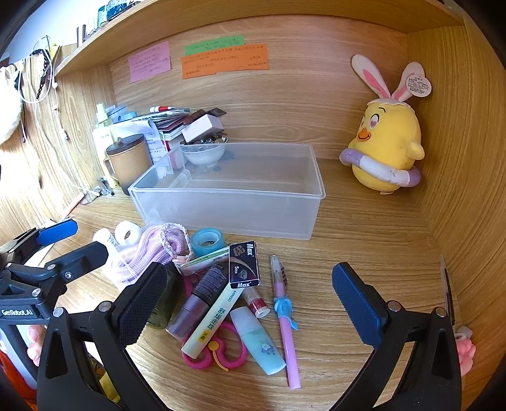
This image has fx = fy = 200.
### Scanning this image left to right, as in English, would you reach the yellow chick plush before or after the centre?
After

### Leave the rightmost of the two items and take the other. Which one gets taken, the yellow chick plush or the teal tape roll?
The teal tape roll

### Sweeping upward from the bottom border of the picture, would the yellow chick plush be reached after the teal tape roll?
Yes

